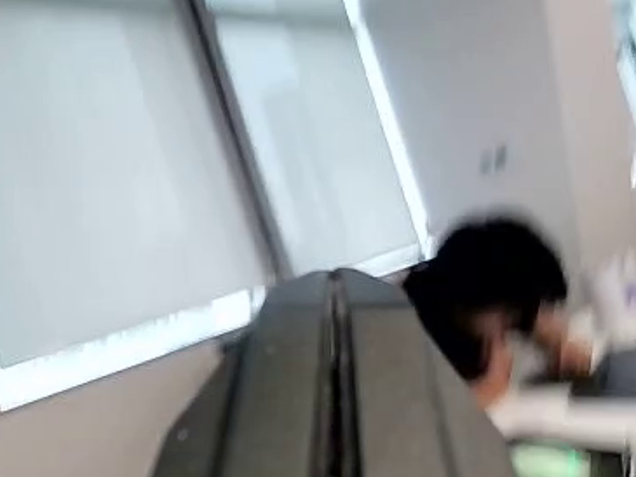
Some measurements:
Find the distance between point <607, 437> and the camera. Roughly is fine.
75 centimeters or so.

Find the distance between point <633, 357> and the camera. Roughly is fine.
101 centimeters or so.

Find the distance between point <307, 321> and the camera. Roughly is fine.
8 centimeters or so.

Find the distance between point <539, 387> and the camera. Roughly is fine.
102 centimeters or so.

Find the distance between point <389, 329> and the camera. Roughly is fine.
7 centimeters or so.

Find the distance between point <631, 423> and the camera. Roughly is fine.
77 centimeters or so.

